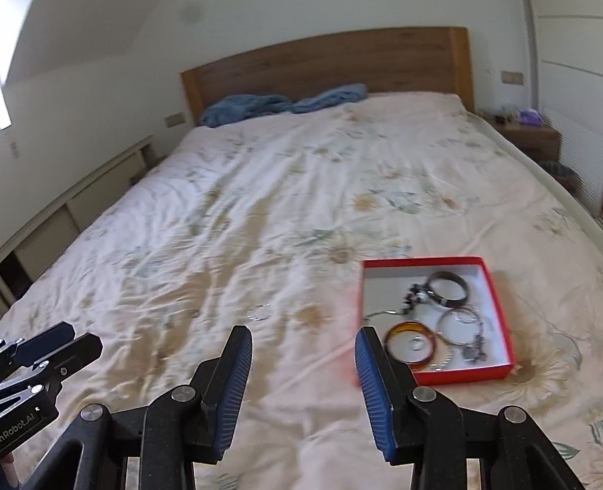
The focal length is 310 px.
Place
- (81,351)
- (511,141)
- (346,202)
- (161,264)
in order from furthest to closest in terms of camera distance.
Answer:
(511,141)
(346,202)
(161,264)
(81,351)

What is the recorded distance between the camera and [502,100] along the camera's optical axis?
5.272ft

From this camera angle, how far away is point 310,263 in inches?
22.94

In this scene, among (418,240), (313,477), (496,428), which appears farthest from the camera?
(418,240)

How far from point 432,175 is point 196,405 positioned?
0.864 meters

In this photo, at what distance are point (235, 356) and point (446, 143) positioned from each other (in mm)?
1152

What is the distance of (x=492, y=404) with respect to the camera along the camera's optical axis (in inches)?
11.46

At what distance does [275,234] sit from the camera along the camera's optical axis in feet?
2.323

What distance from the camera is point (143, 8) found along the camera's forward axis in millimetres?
1519

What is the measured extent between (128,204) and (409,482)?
4.316 feet

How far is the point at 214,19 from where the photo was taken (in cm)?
161.3

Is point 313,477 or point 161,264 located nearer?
point 313,477

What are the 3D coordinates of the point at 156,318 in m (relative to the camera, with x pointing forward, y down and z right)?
(0.519, 0.132, -0.266)

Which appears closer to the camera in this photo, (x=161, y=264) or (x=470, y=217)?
(x=470, y=217)

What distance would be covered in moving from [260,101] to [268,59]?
1.244 ft

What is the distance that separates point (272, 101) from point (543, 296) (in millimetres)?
1644

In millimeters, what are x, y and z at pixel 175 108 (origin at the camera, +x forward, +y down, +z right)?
(2021, -1012, -924)

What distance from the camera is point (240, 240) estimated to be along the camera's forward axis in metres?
0.686

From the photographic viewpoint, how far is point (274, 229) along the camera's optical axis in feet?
2.379

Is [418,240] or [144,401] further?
[418,240]

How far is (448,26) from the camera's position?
1.392m

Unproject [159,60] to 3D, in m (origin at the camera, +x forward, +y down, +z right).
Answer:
(1.799, -1.332, -1.017)

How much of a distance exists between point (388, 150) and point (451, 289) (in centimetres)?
70.4
